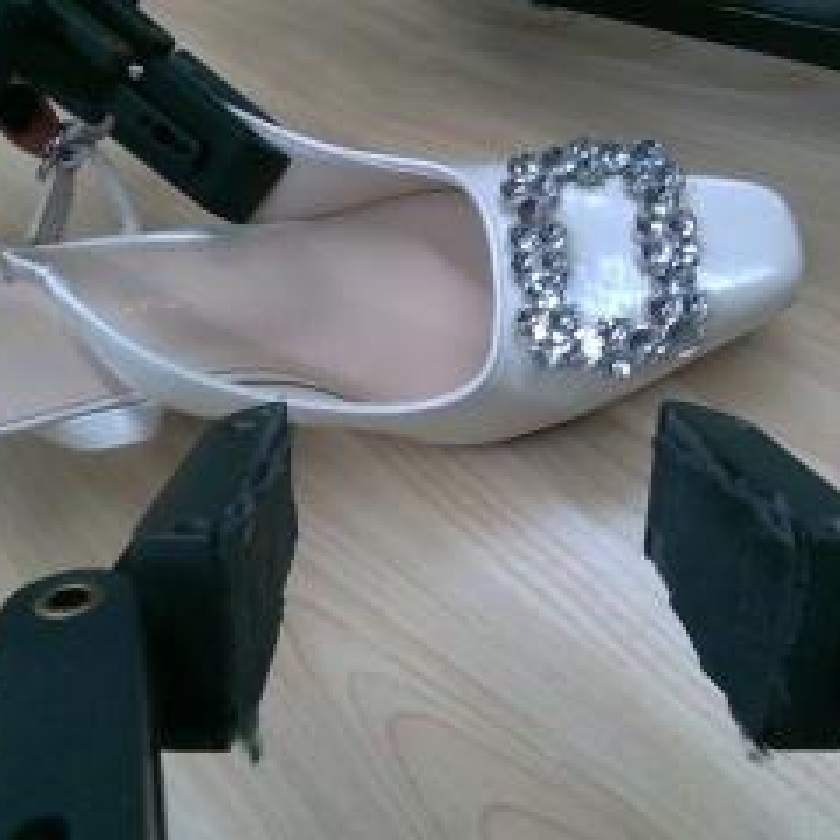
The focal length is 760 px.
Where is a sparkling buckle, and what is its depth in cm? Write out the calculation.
Pixel: (621, 341)
Edge pixels: (515, 270), (699, 245)
Size in pixels = √((699 - 515)² + (270 - 245)²) = 186 px
Actual size ≈ 4.2 cm
Distance = focal length × actual size / size in pixels = 760 × 4.2 / 186 = 17.2 cm
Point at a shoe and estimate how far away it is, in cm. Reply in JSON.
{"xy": [435, 302], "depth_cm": 19.9}
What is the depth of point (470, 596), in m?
0.19
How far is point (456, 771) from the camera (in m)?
0.17
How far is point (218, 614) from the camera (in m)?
0.07
